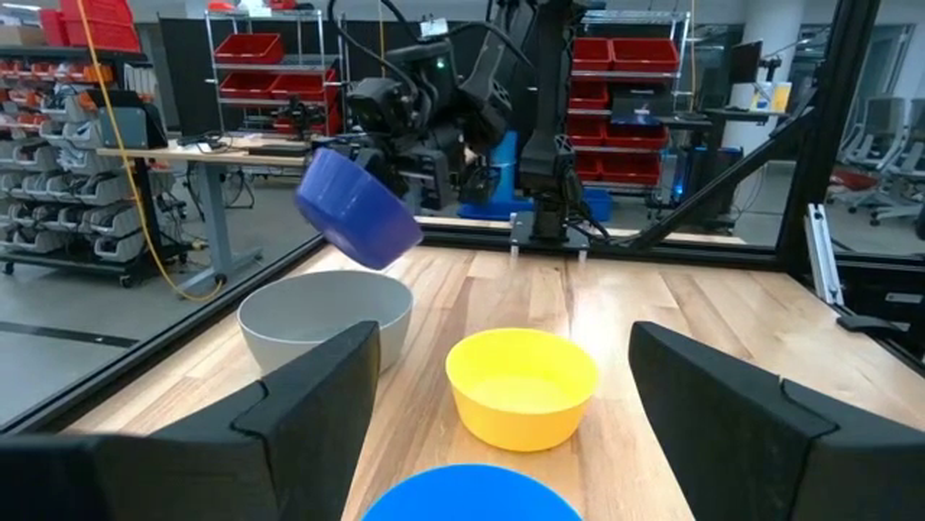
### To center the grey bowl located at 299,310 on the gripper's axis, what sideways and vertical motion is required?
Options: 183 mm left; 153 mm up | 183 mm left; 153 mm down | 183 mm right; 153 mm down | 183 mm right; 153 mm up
183 mm left; 153 mm down

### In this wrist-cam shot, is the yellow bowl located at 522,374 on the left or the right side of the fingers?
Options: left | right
right

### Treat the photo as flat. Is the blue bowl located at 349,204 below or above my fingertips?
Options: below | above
above

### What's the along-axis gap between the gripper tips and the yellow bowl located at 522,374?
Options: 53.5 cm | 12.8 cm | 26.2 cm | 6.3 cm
26.2 cm

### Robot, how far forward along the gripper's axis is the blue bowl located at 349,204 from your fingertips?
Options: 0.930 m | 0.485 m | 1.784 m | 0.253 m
0.253 m

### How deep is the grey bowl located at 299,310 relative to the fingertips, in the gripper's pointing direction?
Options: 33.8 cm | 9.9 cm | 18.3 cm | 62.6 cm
33.8 cm

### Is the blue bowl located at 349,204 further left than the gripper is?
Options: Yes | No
Yes

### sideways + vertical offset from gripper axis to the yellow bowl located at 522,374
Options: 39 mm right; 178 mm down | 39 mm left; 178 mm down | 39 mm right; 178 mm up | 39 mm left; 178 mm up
39 mm right; 178 mm down

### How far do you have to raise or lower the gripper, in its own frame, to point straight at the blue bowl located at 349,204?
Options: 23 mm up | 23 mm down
23 mm down

